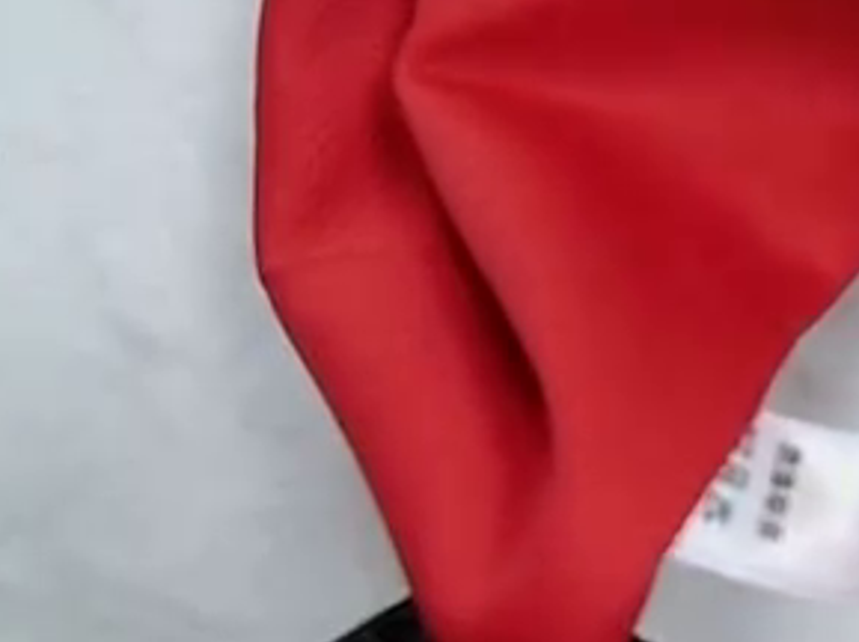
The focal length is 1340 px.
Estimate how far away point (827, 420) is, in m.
0.155
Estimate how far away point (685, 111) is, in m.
0.139
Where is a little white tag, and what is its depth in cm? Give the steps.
Position in the image: (801, 506)
Endpoints: (782, 594), (822, 426)
Size in the image = sqrt((822 - 782)^2 + (594 - 426)^2) = 173 px
Physical size: about 2.0 cm
Distance from the camera = focal length * physical size / size in the image = 1340 * 2.0 / 173 = 15.5 cm
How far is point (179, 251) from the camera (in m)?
0.180
